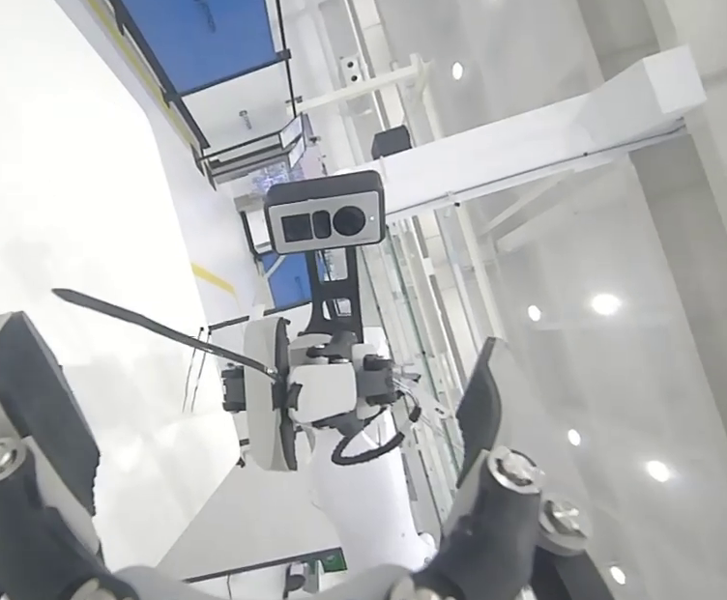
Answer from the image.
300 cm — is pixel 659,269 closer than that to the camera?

No.

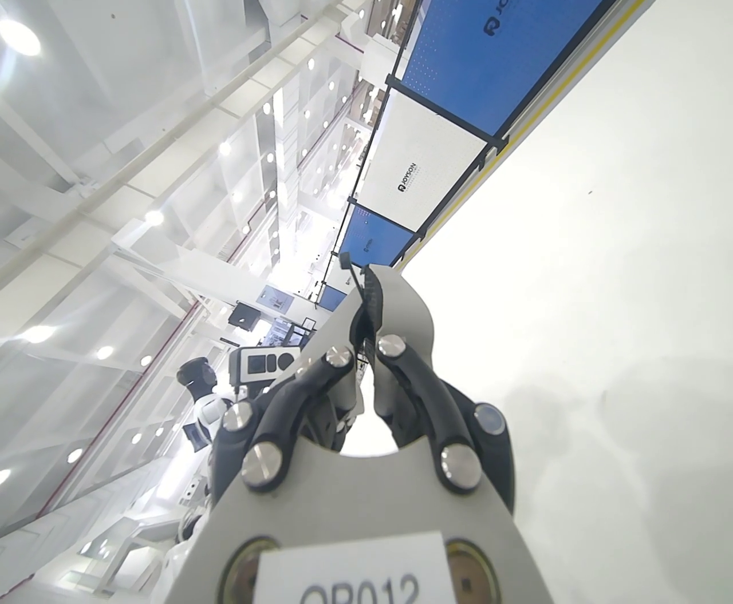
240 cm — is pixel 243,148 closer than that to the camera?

No.

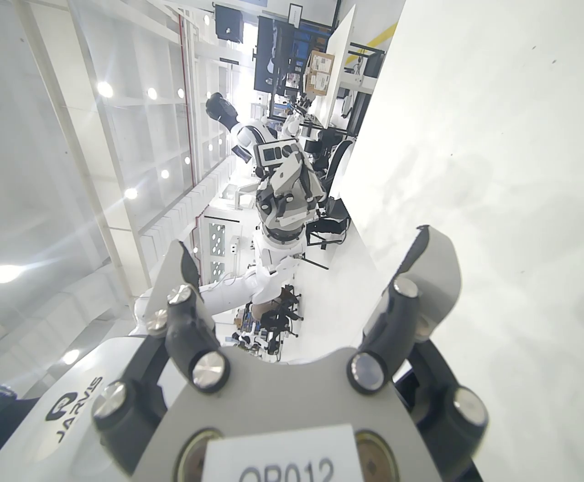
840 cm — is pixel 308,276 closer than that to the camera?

Yes.

